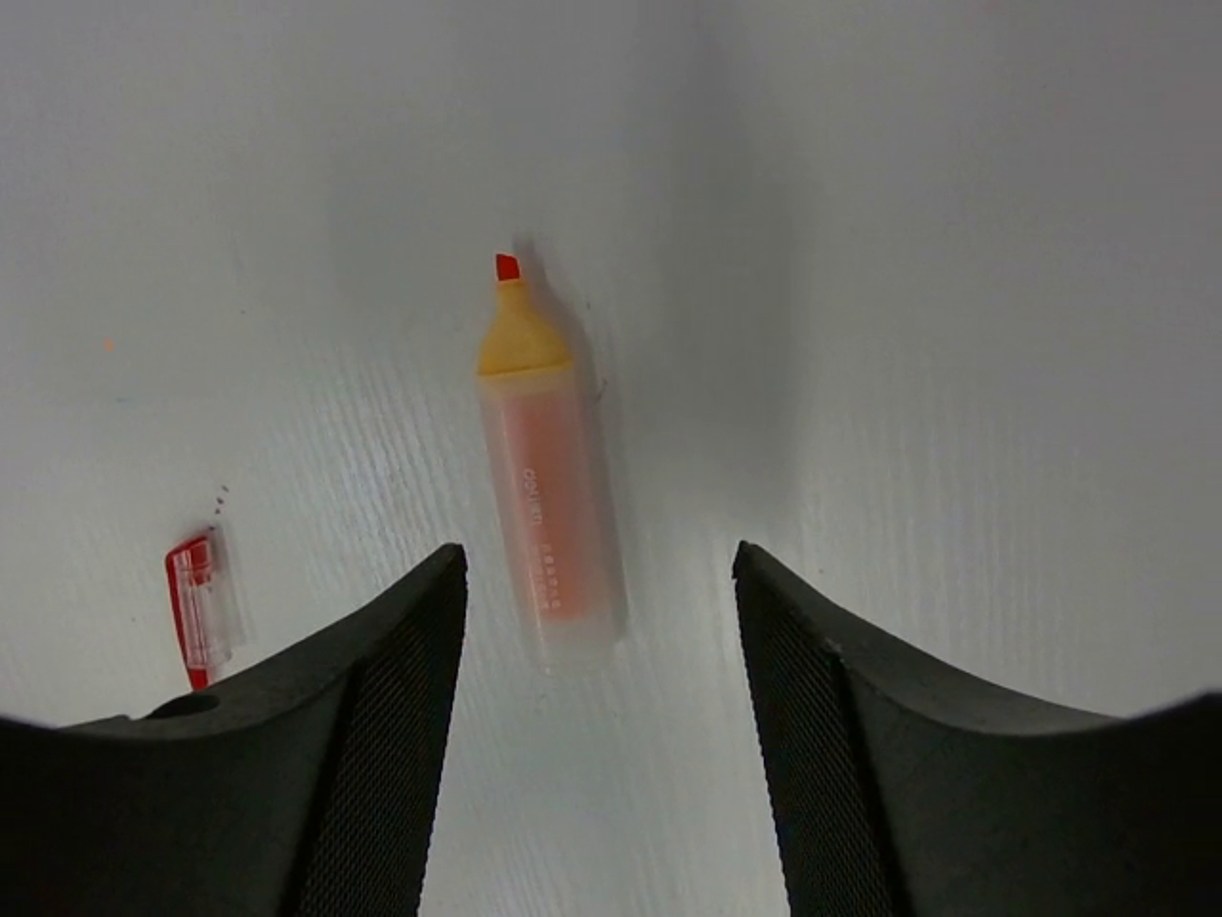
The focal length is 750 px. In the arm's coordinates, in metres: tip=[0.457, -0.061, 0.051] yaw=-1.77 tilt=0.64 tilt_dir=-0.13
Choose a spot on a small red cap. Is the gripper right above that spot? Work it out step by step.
Small red cap: at (197, 608)
Going straight down, the gripper lands at: (607, 504)
Gap right in the picture ≈ -0.112 m
Gap up in the picture ≈ -0.030 m
Picture right, in the arm's axes = (cos(yaw), sin(yaw)) = (cos(-1.77), sin(-1.77)) = (-0.198, -0.980)
Picture up, in the arm's axes = (-sin(yaw), cos(yaw)) = (0.980, -0.198)
Move = gap right × picture right + gap up × picture up = -0.112 × (-0.198, -0.980) + (-0.030) × (0.980, -0.198) = (-0.007, 0.116) m
Target = tip + move = (0.457, -0.061) + (-0.007, 0.116) = (0.450, 0.055) m
Distance to move = √((-0.007)² + 0.116²) = 0.116 m
Lined up (within 0.02 m)? 0.116 ≥ 0.02, so no
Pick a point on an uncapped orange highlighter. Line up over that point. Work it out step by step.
Uncapped orange highlighter: at (550, 505)
Going straight down, the gripper lands at: (607, 504)
Gap right in the picture ≈ -0.015 m
Gap up in the picture ≈ 0.001 m
Picture right, in the arm's axes = (cos(yaw), sin(yaw)) = (cos(-1.77), sin(-1.77)) = (-0.198, -0.980)
Picture up, in the arm's axes = (-sin(yaw), cos(yaw)) = (0.980, -0.198)
Move = gap right × picture right + gap up × picture up = -0.015 × (-0.198, -0.980) + 0.001 × (0.980, -0.198) = (0.004, 0.015) m
Target = tip + move = (0.457, -0.061) + (0.004, 0.015) = (0.461, -0.046) m
Distance to move = √(0.004² + 0.015²) = 0.016 m
Lined up before the move (within 0.02 m)? 0.016 < 0.02, so yes
